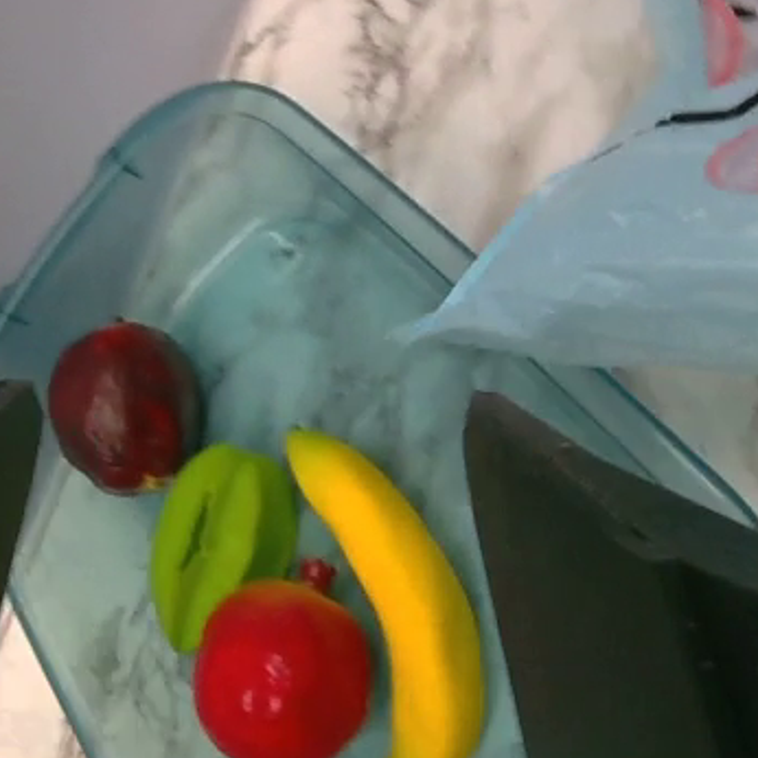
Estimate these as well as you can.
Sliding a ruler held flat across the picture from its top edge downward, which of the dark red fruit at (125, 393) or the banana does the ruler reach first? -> the dark red fruit
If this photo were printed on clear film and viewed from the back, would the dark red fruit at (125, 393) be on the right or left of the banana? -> right
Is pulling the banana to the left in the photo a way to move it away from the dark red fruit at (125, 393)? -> no
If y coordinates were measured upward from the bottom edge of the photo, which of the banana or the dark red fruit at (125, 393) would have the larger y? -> the dark red fruit
